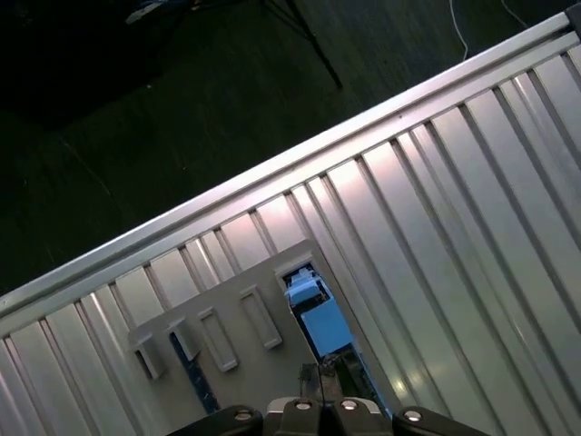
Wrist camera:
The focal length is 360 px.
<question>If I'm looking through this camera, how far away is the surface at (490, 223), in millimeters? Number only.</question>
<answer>355</answer>
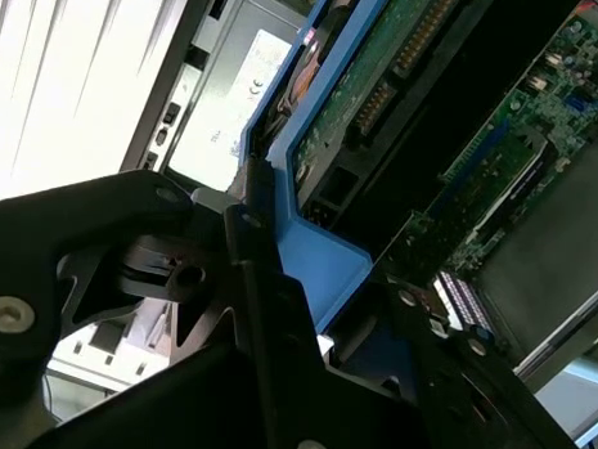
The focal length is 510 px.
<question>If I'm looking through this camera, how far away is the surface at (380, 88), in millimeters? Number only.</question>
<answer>117</answer>
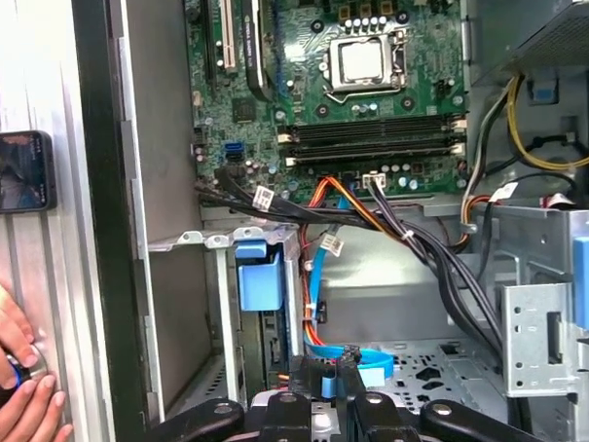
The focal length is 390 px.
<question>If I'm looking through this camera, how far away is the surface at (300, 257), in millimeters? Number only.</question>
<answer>295</answer>
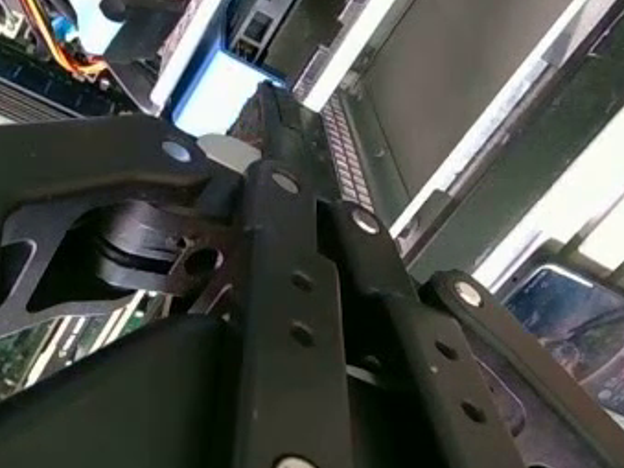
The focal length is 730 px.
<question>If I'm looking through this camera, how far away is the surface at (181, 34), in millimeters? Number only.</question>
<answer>205</answer>
